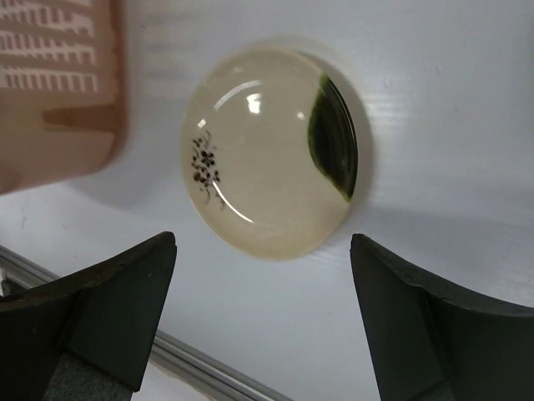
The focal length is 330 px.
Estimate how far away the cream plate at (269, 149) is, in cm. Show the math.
True size ≈ 15.5 cm
Edges: (269, 48), (269, 258)
Apparent size = 258 - 48 = 210 px
Distance = focal length · true size / apparent size = 330 · 15.5 / 210 = 24.4 cm
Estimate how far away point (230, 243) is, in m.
0.272
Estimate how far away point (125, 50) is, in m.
0.303
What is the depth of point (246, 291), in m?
0.287
